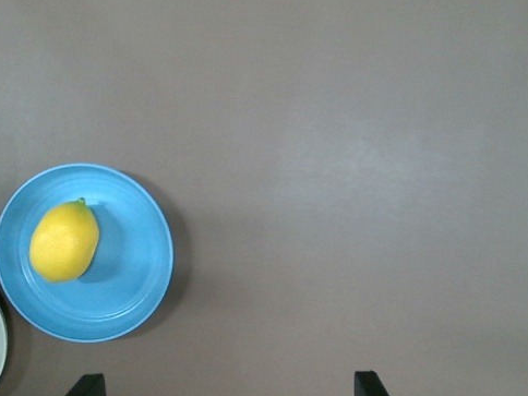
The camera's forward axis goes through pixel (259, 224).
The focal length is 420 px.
How far is the lemon from the closed-fingertip point along each camera axis (x right, y down, z forward)? Report x, y, z in centimeters, measured from the fingertips.
(-18.3, -4.8, 25.8)
